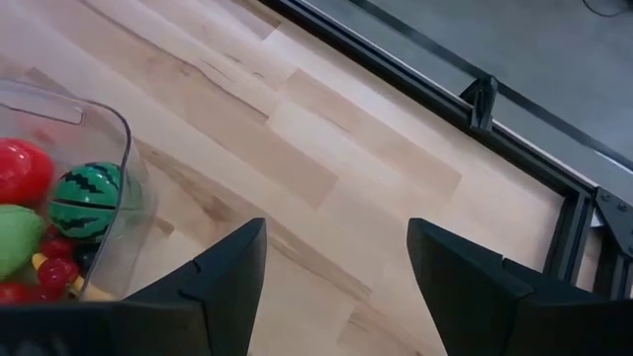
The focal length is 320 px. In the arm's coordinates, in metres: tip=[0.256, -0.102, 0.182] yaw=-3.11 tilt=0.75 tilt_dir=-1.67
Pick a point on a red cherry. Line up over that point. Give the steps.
Red cherry: at (57, 272)
Where the gripper would land: (300, 277)
Gap right in the image: about -0.176 m
Gap up in the image: about -0.003 m
Image right, in the arm's axes = (cos(yaw), sin(yaw)) = (cos(-3.11), sin(-3.11)) = (-1.000, -0.032)
Image up, in the arm's axes = (-sin(yaw), cos(yaw)) = (0.032, -1.000)
Move = gap right * image right + gap up * image up = -0.176 * (-1.000, -0.032) + (-0.003) * (0.032, -1.000) = (0.176, 0.009) m
Target = tip + move = (0.256, -0.102) + (0.176, 0.009) = (0.432, -0.093) m
Distance to move = sqrt(0.176^2 + 0.009^2) = 0.176 m
Already lined up (within 0.02 m)? 0.176 >= 0.02, so no
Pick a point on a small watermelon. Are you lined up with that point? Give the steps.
Small watermelon: at (82, 209)
Where the gripper would land: (300, 277)
Gap right in the image: about -0.160 m
Gap up in the image: about 0.037 m
Image right, in the arm's axes = (cos(yaw), sin(yaw)) = (cos(-3.11), sin(-3.11)) = (-1.000, -0.032)
Image up, in the arm's axes = (-sin(yaw), cos(yaw)) = (0.032, -1.000)
Move = gap right * image right + gap up * image up = -0.160 * (-1.000, -0.032) + 0.037 * (0.032, -1.000) = (0.161, -0.032) m
Target = tip + move = (0.256, -0.102) + (0.161, -0.032) = (0.417, -0.134) m
Distance to move = sqrt(0.161^2 + (-0.032)^2) = 0.164 m
Lined up (within 0.02 m)? 0.164 >= 0.02, so no
